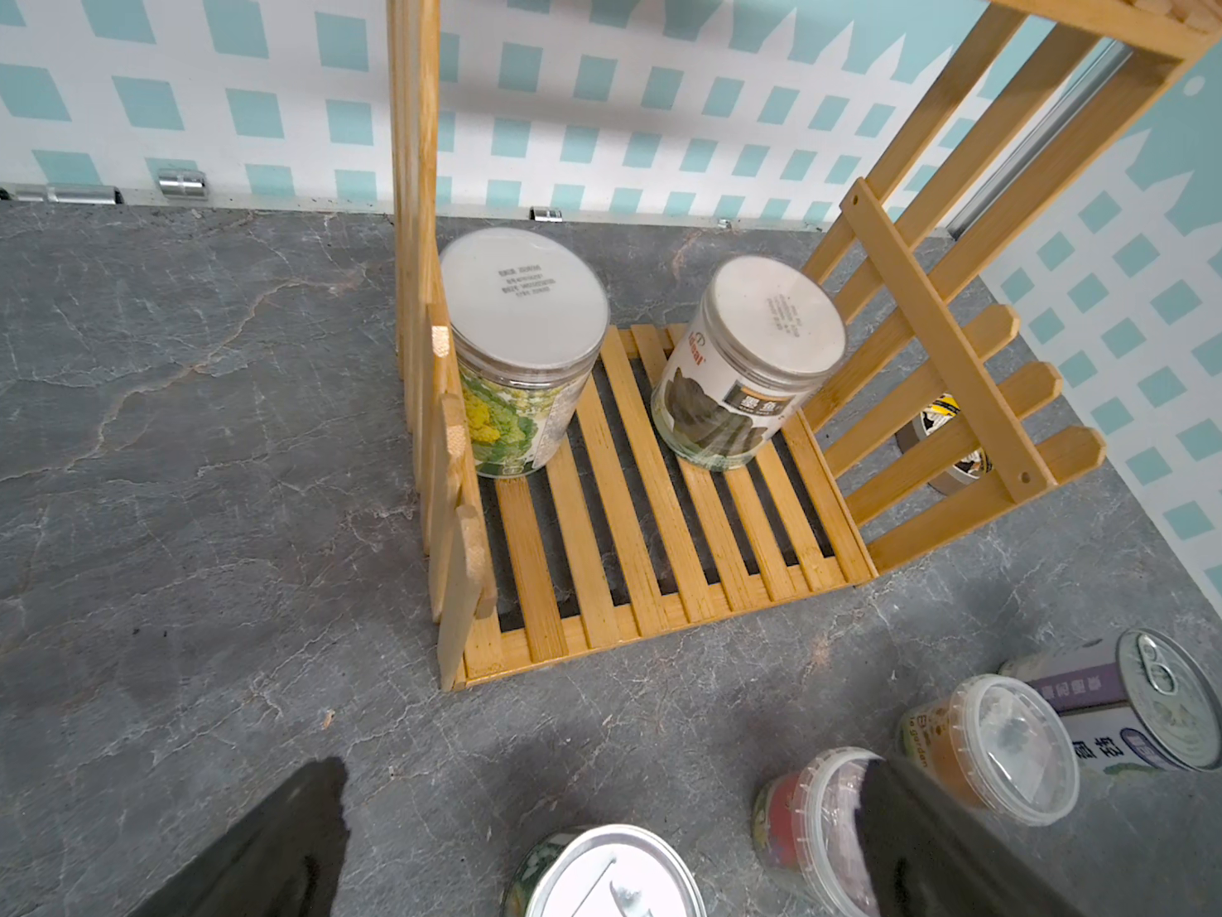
Q1. Distance between the tin can at (1132, 698) and the white-lidded jar at (762, 346) please
In cm, please. Number only.
A1. 28.1

Q2. Do you know how wide the white-lidded jar at (762, 346) is? In cm, please. Number only.
A2. 7.5

Q3. Work out how far the tin can at (1132, 698) is from the camera's viewpoint. In cm, please. Number only.
A3. 31.3

Q4. What's the depth to the white-lidded jar at (762, 346)? In cm, please. Number only.
A4. 29.7

